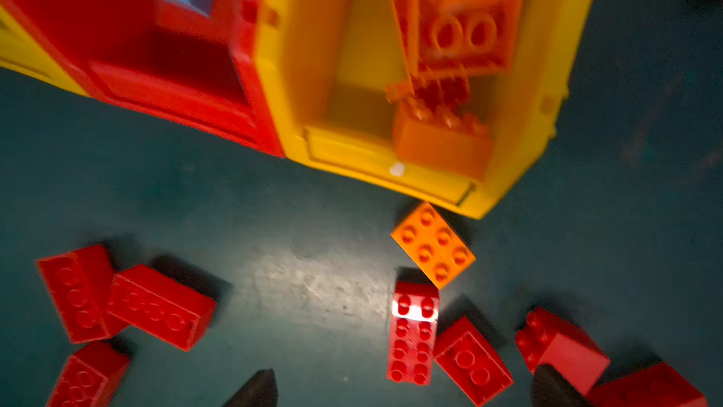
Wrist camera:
Q: Ignore everything else; how wide is the orange brick at <431, 242>, in inches?
A: About 1.2 inches
Q: How far from the camera would you say the yellow bin at <310, 10> is, in inches?
A: About 5.3 inches
Q: What is the longest measurement of the orange brick at <431, 242>, in inches?
A: About 2.0 inches
Q: Depth comparison between the red lego at <97, 365> and the orange brick at <431, 242>: which is farther?
A: The red lego
